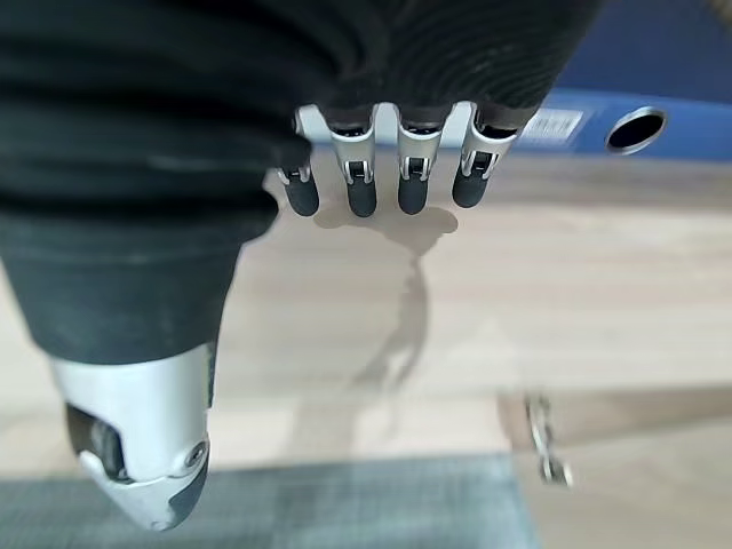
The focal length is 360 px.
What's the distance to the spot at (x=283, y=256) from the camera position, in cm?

16.0 cm

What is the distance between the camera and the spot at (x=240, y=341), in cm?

14.9 cm

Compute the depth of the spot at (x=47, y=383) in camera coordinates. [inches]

5.7 in

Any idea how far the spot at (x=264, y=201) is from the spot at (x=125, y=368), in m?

0.046 m

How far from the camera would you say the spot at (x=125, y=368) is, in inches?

3.0 in

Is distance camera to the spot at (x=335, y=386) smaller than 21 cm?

yes

